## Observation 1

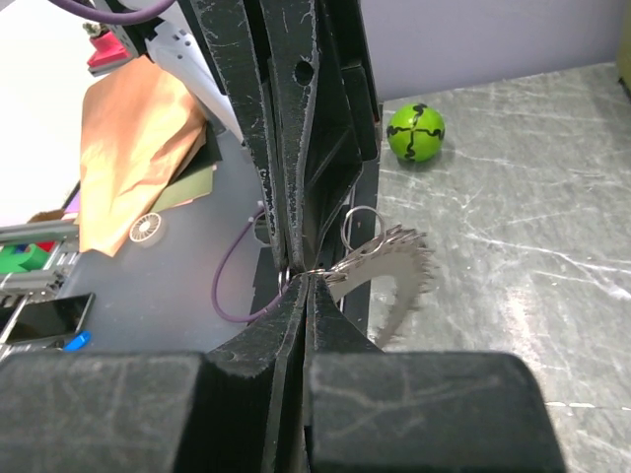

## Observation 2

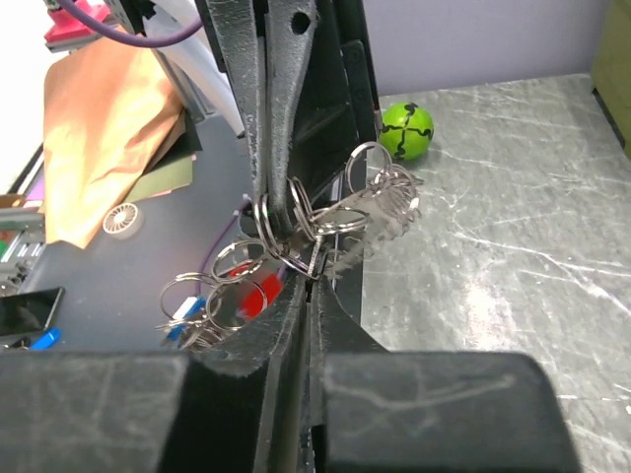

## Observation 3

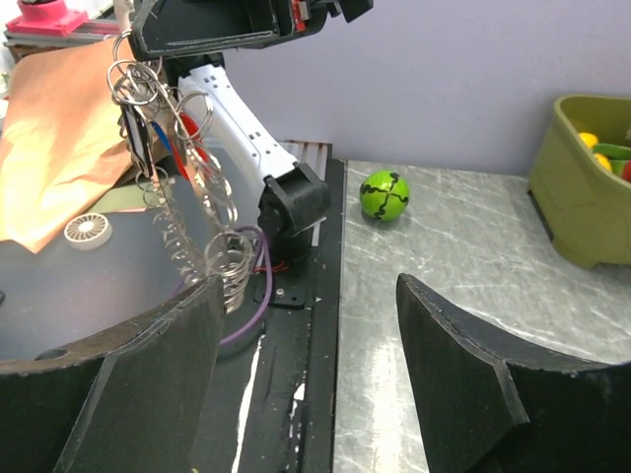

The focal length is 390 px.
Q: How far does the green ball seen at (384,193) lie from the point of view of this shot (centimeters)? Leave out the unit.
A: 60.6
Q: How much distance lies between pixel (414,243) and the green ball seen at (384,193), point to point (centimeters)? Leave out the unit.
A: 9.8
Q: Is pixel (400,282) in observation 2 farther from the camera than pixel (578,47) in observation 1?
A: No
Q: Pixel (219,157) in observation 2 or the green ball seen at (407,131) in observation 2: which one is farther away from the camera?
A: pixel (219,157) in observation 2
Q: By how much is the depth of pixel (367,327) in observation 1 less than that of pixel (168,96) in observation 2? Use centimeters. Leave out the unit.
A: 28.4
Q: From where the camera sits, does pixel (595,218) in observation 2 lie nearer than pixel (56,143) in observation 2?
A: Yes
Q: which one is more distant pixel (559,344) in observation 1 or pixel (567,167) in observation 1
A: pixel (567,167) in observation 1
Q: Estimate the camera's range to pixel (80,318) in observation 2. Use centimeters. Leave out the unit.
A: 54.7
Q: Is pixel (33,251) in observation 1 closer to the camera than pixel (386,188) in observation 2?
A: No
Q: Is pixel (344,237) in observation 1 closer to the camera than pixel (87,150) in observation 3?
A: Yes
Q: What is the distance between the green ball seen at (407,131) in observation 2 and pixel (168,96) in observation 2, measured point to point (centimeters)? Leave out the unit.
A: 48.0
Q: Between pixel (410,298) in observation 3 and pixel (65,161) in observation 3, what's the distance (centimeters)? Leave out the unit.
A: 71.2
